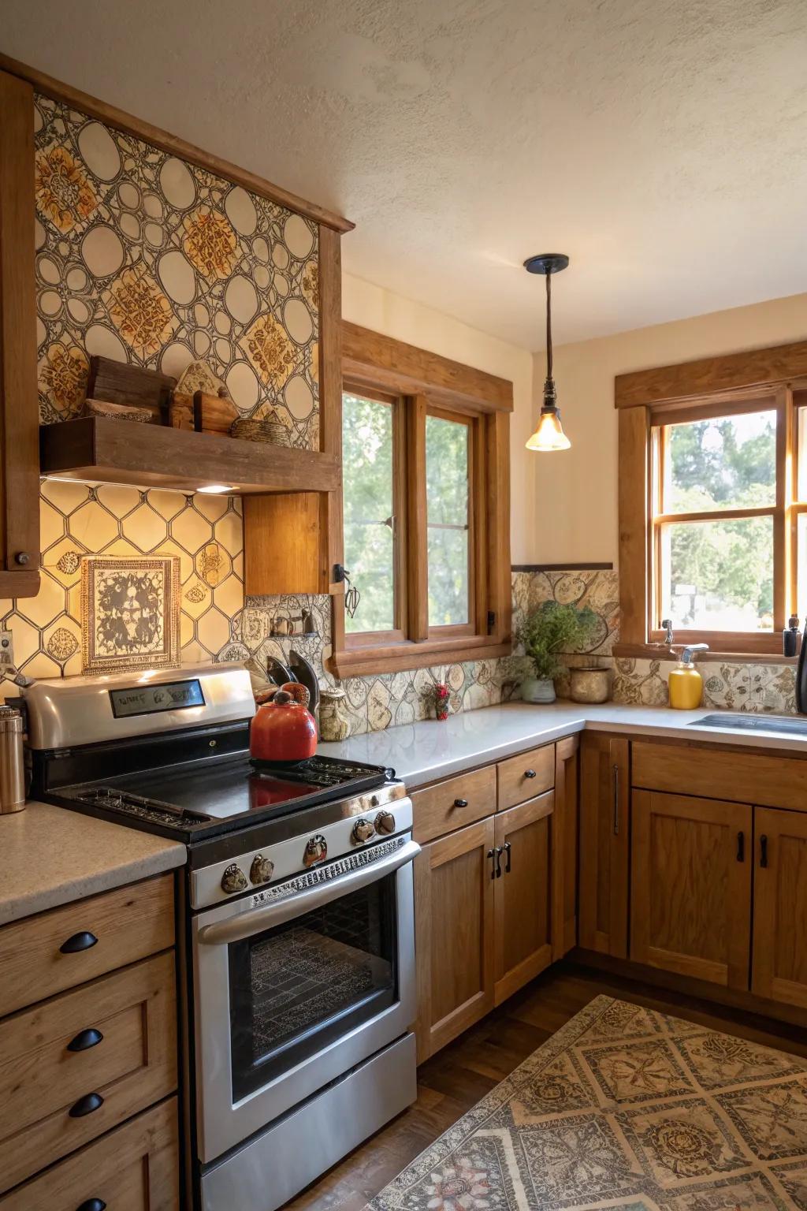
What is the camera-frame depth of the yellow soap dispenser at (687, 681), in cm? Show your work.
Opposite edges: (690, 644), (682, 710)
Actual size across the line of sight ≈ 26.5 cm
Apparent size = √((690 − 682)² + (710 − 644)²) = 66 px
Focal length ≈ 810 px
Depth = focal length × actual size / apparent size = 810 × 26.5 / 66 = 325.2 cm
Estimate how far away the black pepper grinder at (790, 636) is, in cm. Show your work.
Opposite edges: (791, 616), (791, 657)
Actual size across the line of sight ≈ 15.6 cm
Apparent size = 657 − 616 = 41 px
Depth = focal length × actual size / apparent size = 810 × 15.6 / 41 = 308.2 cm
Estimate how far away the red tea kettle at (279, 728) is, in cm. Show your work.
Opposite edges: (287, 683), (287, 762)
Actual size across the line of sight ≈ 20.2 cm
Apparent size = 762 − 683 = 79 px
Depth = focal length × actual size / apparent size = 810 × 20.2 / 79 = 207.1 cm
